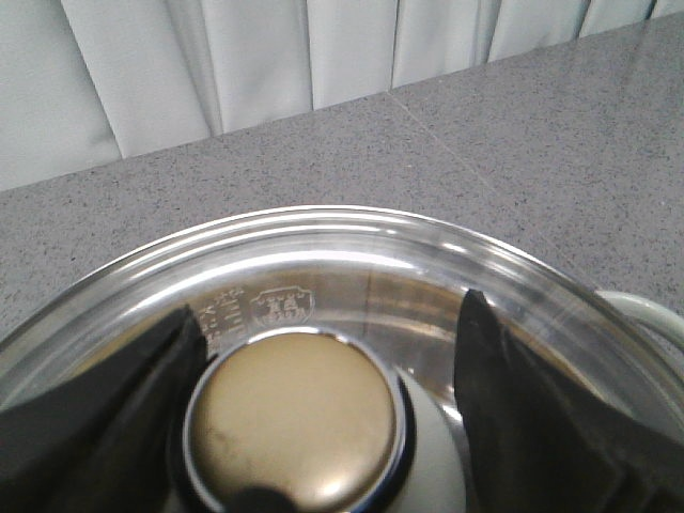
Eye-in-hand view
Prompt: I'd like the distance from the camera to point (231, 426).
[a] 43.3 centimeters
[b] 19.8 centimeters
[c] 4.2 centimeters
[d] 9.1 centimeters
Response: d

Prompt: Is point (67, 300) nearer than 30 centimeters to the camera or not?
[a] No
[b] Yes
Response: b

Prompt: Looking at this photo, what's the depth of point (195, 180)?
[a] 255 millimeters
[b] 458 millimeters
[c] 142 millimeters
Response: b

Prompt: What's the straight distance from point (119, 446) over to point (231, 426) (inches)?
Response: 0.8 inches

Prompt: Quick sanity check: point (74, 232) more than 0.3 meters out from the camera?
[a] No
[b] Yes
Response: b

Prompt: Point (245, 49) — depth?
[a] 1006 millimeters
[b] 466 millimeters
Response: b

